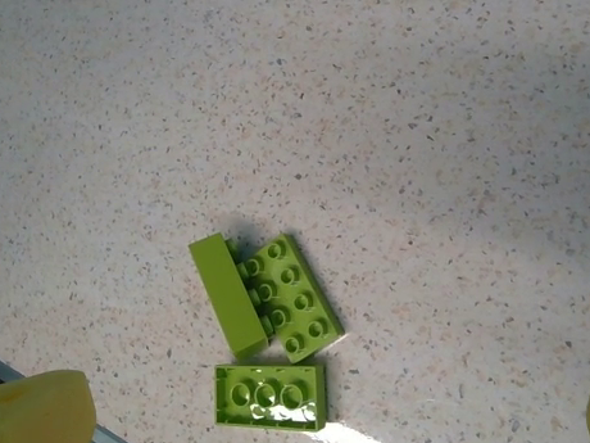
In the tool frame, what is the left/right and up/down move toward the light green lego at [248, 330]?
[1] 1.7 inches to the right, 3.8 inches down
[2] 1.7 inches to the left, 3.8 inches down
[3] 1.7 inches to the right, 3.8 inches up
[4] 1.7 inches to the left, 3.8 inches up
[2] 1.7 inches to the left, 3.8 inches down
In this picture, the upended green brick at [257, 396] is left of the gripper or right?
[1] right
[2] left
[2] left
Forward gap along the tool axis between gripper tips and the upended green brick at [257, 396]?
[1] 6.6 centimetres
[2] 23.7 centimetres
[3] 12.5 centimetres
[3] 12.5 centimetres
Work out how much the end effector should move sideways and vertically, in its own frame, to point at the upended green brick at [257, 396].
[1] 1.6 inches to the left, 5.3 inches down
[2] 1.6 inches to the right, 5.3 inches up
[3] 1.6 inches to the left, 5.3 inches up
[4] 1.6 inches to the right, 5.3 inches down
[1] 1.6 inches to the left, 5.3 inches down
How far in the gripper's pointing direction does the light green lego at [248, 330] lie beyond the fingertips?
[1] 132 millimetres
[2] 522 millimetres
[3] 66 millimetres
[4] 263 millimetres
[1] 132 millimetres
